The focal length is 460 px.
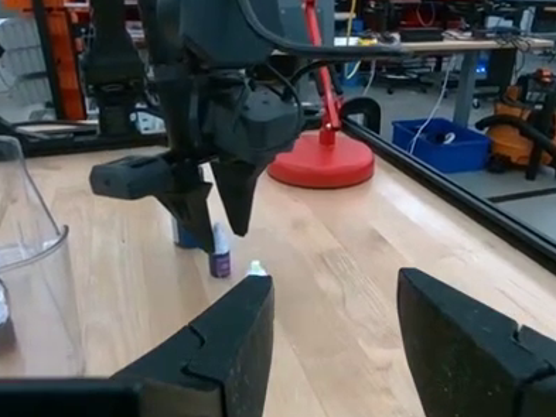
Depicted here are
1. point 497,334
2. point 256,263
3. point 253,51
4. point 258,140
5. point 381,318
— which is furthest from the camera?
point 256,263

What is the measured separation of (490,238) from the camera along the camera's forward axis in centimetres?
47.0

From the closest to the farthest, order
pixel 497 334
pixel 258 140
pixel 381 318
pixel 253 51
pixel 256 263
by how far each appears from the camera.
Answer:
1. pixel 497 334
2. pixel 253 51
3. pixel 258 140
4. pixel 381 318
5. pixel 256 263

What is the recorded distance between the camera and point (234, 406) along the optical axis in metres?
0.063

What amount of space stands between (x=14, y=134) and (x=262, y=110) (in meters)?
0.535

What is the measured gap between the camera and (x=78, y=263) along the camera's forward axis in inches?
17.32

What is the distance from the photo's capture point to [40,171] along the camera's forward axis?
2.111 ft

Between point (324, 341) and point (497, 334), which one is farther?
point (324, 341)

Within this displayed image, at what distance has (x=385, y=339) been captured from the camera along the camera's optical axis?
34.2 centimetres

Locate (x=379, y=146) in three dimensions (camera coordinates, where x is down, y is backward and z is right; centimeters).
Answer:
(-9.4, -68.3, 15.4)

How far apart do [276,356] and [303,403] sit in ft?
0.147

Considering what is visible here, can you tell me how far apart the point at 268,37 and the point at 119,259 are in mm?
271

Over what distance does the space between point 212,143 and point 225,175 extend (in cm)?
5.7

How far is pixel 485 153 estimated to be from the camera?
2.717 metres

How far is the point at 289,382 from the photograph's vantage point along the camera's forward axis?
309mm

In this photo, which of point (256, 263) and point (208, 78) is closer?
point (208, 78)

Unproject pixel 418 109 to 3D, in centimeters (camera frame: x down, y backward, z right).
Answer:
(-76.0, -345.6, 107.6)

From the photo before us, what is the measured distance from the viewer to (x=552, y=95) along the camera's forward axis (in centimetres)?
246.4

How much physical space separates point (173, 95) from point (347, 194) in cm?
29.1

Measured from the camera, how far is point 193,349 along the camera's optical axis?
0.216 feet

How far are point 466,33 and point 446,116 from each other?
0.629 meters

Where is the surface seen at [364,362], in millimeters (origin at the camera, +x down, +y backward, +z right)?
(110, -323, 62)

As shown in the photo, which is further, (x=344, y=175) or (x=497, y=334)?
(x=344, y=175)
